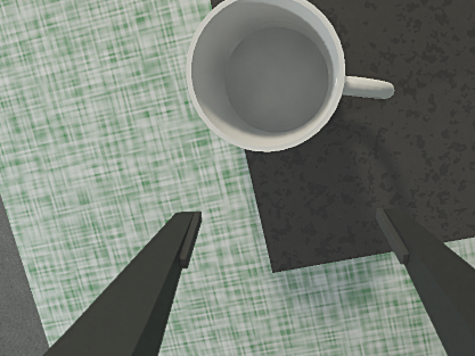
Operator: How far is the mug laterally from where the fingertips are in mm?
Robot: I'd say 5 mm left.
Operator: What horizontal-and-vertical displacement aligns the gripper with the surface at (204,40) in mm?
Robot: Move the gripper 44 mm left and 51 mm up.
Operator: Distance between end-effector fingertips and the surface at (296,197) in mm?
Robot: Something like 189 mm.
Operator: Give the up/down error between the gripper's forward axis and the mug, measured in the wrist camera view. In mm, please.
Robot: A correction of 22 mm up.
